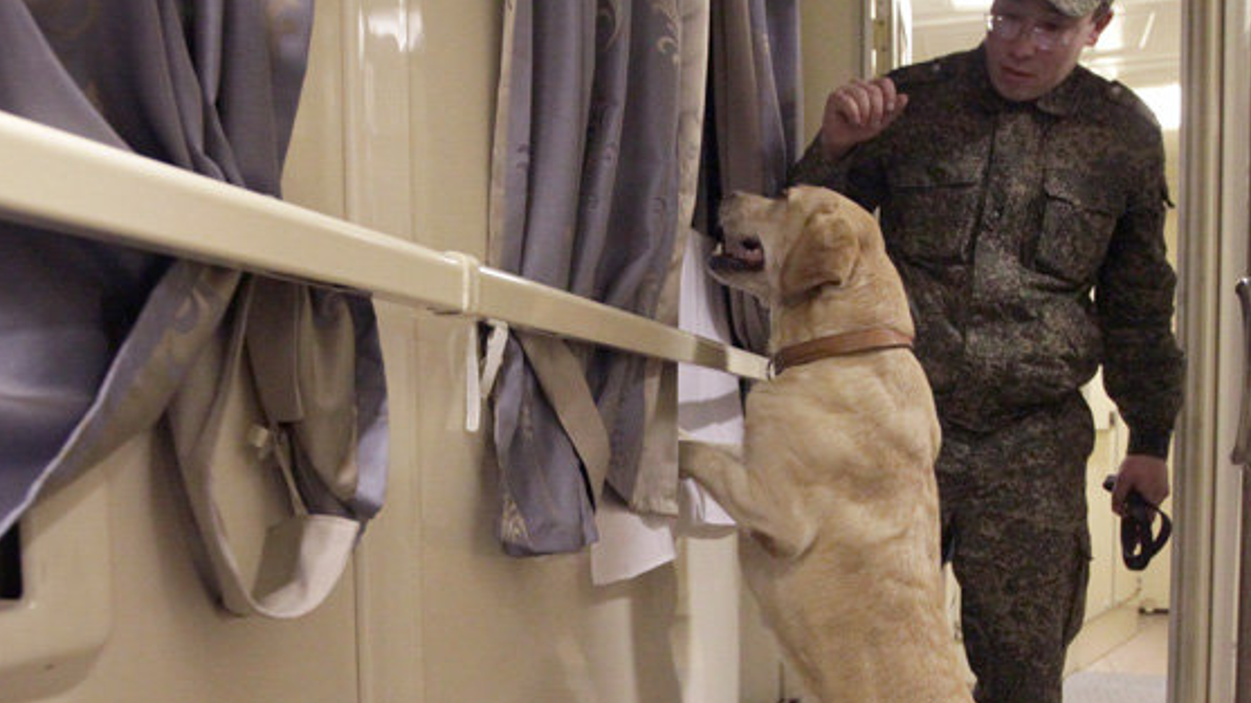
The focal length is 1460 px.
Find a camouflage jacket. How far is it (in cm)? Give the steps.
Location: (1025, 243)
Opposite edges: (912, 68), (1160, 454)
Size in the image = sqrt((1160 - 912)**2 + (454 - 68)**2) = 459 px
Physical size ~ 74.1 cm
Distance = focal length * physical size / size in the image = 1460 * 74.1 / 459 = 235.7 cm
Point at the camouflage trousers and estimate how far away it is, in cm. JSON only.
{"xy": [1011, 573], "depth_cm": 235.4}
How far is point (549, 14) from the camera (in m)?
1.57
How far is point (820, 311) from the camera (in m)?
2.10
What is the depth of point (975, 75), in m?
2.39
